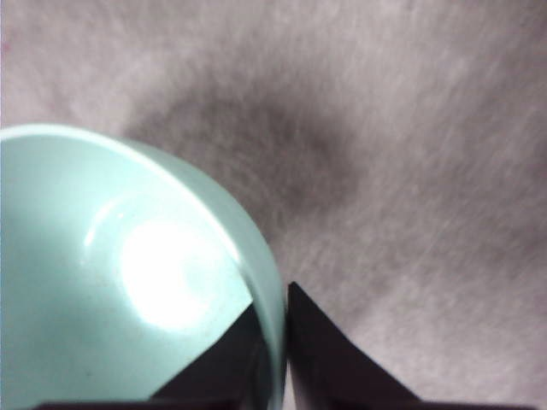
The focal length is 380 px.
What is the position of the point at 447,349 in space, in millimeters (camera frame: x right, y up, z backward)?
(59, -52, -137)

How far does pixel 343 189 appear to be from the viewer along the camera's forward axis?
0.138 metres

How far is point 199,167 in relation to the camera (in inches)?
5.89

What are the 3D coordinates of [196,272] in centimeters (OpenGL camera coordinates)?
(-3.2, -2.7, -14.8)

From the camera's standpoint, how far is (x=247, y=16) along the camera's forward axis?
13.7 centimetres

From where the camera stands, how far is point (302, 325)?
9.4 centimetres

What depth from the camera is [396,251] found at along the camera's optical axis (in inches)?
5.38

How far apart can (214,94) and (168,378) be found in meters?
0.108

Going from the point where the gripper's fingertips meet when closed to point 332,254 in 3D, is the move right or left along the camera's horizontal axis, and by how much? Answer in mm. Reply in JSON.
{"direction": "right", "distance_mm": 18}

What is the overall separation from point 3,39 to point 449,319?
0.210m

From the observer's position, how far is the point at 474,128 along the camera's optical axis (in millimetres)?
125

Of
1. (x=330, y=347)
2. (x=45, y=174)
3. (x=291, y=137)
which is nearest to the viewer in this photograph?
(x=330, y=347)

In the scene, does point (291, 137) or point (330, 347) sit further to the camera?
point (291, 137)

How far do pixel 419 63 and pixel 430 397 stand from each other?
11.8 cm

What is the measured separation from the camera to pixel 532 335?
130 millimetres

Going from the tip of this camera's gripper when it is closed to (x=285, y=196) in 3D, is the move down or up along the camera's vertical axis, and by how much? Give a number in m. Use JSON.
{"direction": "up", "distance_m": 0.032}

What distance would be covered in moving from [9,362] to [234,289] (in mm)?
79

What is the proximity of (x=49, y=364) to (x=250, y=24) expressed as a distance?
0.141 meters

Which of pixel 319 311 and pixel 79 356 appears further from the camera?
pixel 79 356

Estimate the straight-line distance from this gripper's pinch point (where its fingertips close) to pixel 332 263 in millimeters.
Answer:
28

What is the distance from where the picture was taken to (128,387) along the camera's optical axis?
0.143m

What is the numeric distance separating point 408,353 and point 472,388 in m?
0.024

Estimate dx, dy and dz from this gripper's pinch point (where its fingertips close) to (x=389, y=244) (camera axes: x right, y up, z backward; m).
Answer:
(0.038, 0.015, -0.014)

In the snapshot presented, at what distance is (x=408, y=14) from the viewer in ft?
0.410

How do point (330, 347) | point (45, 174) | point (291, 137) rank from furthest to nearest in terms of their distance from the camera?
1. point (291, 137)
2. point (45, 174)
3. point (330, 347)

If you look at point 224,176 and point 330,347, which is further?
point 224,176

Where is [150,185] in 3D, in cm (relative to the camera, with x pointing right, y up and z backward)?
(-4.7, 0.6, -13.9)
